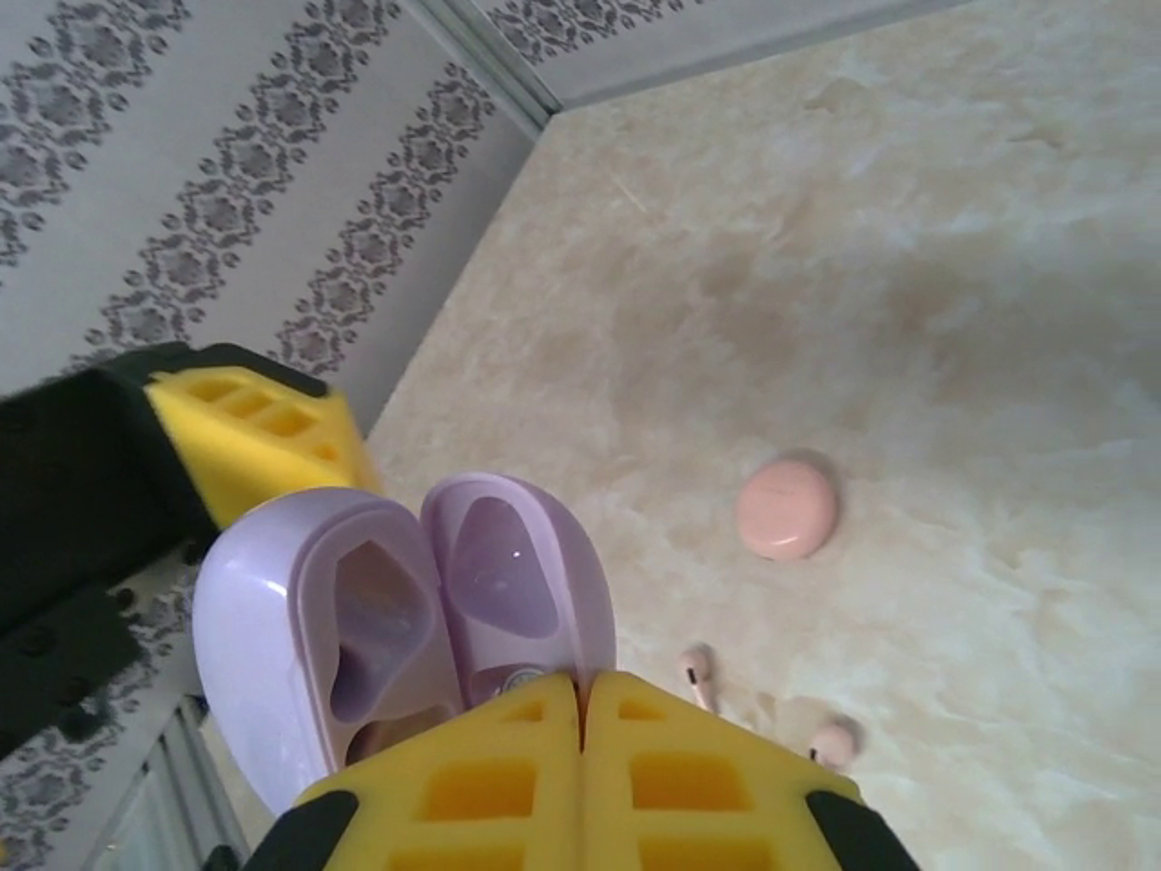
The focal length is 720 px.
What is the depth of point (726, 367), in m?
0.424
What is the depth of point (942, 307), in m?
0.347
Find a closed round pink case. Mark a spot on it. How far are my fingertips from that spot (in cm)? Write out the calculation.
Where the fingertips would meet: pixel (585, 712), depth ≈ 9.3 cm
Closed round pink case: pixel (790, 507), depth ≈ 33.1 cm
Ahead = object depth - fingertip depth = 33.1 - 9.3 = 23.8 cm
Right of the fingertips ≈ 9.6 cm
Down from the fingertips ≈ -0.6 cm
Distance = sqrt(ahead^2 + right^2 + down^2) = sqrt(23.8^2 + 9.6^2 + (-0.6)^2) = 25.7 cm
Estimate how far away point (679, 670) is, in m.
0.350
